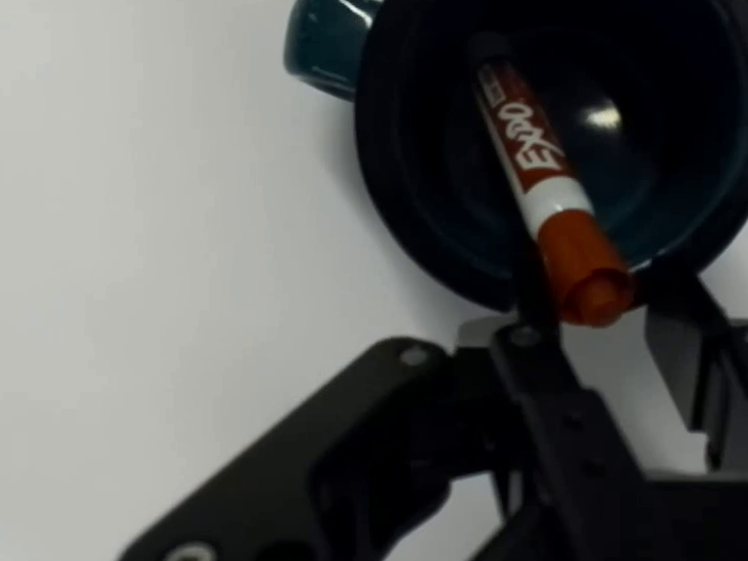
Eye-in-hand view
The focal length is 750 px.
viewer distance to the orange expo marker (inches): 6.4
